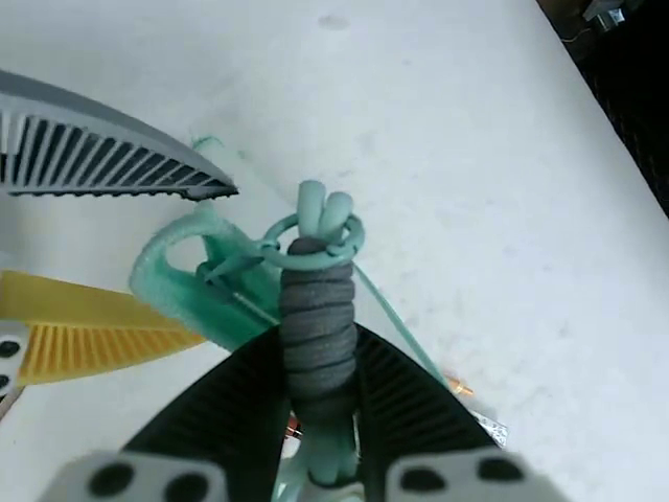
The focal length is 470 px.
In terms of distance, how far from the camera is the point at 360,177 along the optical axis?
366 millimetres

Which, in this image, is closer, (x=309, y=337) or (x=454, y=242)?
(x=309, y=337)

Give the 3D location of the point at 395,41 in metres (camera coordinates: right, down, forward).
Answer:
(0.042, -0.178, 0.401)

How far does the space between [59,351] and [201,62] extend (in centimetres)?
27.5

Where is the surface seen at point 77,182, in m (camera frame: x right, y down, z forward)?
(-0.068, -0.017, 0.120)

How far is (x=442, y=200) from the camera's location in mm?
380

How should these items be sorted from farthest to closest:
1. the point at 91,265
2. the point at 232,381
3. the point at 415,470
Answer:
1. the point at 91,265
2. the point at 232,381
3. the point at 415,470

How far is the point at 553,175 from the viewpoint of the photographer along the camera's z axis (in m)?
0.413

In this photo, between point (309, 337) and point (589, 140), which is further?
point (589, 140)

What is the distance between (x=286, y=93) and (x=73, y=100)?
0.269 m

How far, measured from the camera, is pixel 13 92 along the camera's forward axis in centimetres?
10.1

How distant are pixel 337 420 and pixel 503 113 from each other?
0.371 metres

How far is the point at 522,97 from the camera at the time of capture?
422 millimetres

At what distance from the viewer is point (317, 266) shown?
10.6 cm

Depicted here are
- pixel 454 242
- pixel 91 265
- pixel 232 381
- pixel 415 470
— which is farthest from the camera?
pixel 454 242

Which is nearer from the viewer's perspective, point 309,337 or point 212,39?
point 309,337

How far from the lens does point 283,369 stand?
111 millimetres

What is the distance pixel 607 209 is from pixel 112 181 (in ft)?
1.367

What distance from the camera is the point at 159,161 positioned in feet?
0.420

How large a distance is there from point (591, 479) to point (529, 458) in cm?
5.6

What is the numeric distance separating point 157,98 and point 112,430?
0.734ft

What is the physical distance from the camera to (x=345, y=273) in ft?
0.361

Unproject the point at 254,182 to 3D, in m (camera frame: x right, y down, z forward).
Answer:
(-0.066, -0.050, 0.343)
